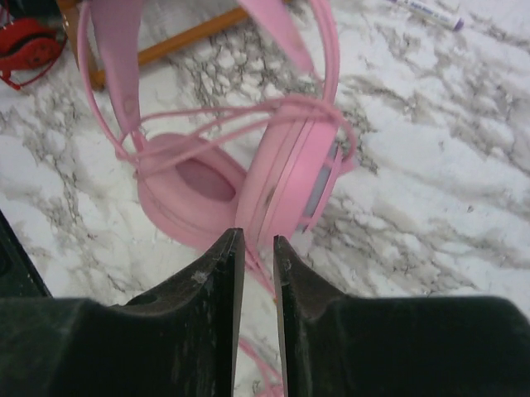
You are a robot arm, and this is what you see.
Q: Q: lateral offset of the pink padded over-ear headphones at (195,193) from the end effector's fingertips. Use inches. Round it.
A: 2 inches left
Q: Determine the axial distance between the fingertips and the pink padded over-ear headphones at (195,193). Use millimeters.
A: 80 millimeters
